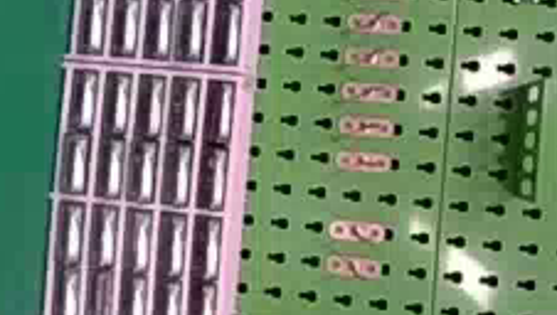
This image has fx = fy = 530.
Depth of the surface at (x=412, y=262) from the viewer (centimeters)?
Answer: 77 centimeters
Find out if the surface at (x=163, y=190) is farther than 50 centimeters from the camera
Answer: yes
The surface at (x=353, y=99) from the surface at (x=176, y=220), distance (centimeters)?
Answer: 31 centimeters
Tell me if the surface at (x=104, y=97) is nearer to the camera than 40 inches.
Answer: yes
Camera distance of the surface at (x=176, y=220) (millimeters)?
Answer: 627 millimeters
